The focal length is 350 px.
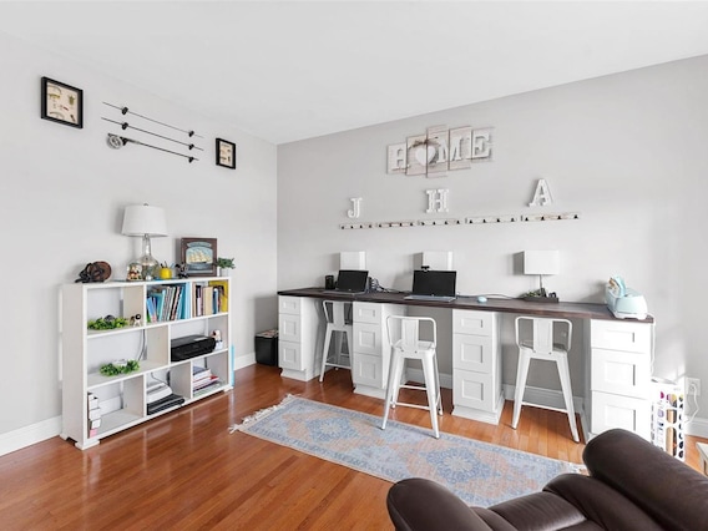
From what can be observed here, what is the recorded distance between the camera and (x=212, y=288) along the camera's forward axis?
3.27 m

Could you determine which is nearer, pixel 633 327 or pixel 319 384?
pixel 633 327

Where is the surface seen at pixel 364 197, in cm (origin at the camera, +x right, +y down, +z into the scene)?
(12, -76, 392)

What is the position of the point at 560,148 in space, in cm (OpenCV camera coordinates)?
(174, -99, 298)

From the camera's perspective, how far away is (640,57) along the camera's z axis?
2582 mm

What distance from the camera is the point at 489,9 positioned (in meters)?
2.07

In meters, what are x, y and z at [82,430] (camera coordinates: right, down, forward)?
(-1.81, 1.10, 2.30)

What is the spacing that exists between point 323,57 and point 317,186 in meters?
1.76

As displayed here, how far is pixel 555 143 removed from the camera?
3.00 metres

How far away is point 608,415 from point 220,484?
2.50m

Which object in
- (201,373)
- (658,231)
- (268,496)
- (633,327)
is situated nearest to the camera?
(268,496)

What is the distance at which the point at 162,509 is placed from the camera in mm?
1773

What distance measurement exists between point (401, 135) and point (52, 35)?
9.39 ft

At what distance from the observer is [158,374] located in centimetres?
310

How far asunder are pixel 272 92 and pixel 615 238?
123 inches

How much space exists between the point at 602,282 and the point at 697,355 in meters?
0.76

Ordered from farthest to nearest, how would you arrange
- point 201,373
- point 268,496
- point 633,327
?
point 201,373 > point 633,327 > point 268,496

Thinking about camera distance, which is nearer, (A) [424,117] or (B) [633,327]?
(B) [633,327]

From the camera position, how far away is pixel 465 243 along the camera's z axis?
337 centimetres

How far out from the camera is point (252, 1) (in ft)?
6.52

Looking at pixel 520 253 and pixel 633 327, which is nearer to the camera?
pixel 633 327

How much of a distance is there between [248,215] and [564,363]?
343 cm

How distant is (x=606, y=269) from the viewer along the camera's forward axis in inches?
112
